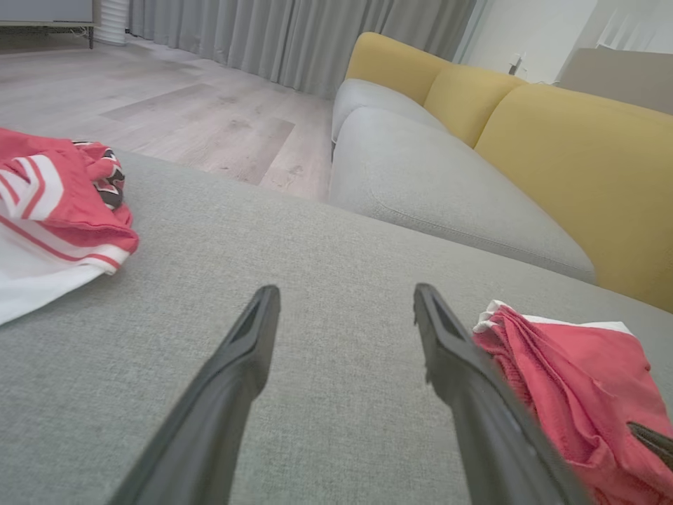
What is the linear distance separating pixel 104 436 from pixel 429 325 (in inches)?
6.55

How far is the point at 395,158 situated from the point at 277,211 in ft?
1.76

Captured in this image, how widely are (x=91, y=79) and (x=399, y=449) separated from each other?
231.3cm

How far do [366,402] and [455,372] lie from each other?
149 mm

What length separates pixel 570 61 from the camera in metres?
1.60

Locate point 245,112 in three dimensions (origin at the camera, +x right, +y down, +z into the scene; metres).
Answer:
(-0.565, -0.874, 2.188)

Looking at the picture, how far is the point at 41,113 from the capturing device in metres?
1.30

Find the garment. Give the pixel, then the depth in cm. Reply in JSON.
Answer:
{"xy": [569, 378], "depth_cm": 20.6}

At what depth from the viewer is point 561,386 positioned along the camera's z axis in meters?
0.20

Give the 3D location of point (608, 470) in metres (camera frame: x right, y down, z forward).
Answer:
(0.146, 0.117, 0.168)

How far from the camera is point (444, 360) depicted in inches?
3.12

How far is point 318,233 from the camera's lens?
367mm

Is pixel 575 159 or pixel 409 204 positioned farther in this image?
pixel 575 159

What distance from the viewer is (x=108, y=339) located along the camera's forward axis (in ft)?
0.65

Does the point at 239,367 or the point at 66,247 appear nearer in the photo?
the point at 239,367

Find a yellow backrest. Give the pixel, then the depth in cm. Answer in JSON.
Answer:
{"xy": [597, 175], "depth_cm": 85.9}

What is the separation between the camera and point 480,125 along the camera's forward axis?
1650 millimetres

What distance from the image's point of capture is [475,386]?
70 mm

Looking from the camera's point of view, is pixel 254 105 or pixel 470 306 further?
pixel 254 105
